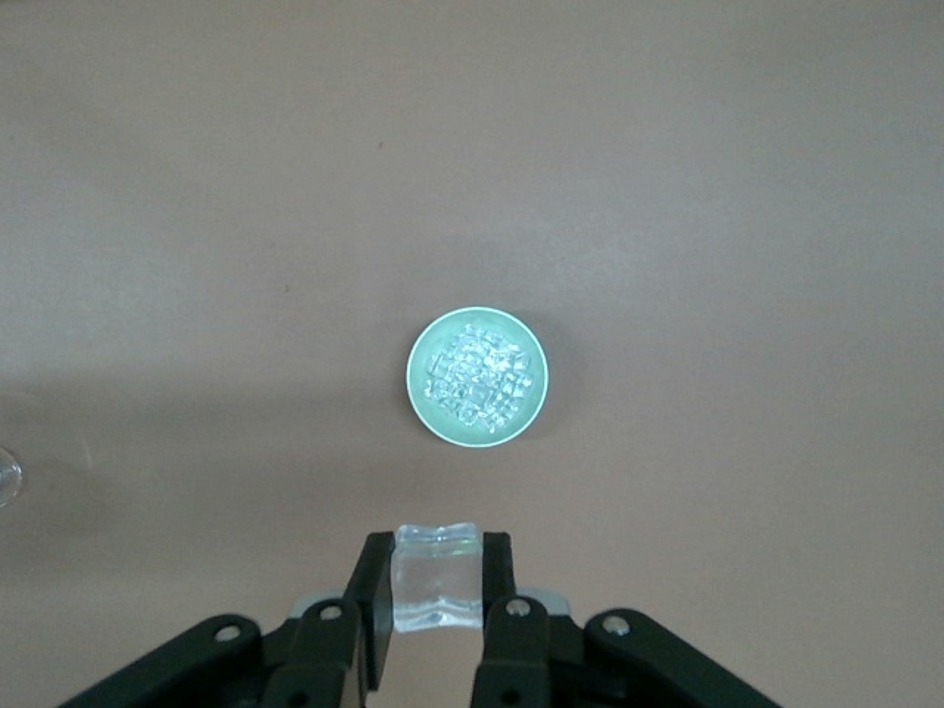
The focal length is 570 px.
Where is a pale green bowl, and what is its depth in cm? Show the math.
Location: (440, 421)
Opposite edges: (406, 376), (547, 376)
Size in the image = 547 - 406 = 141 px
True size ≈ 13.6 cm
Distance = focal length * true size / size in the image = 570 * 13.6 / 141 = 55.0 cm
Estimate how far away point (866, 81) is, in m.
0.563
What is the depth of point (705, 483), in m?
0.599
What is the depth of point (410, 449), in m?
0.603
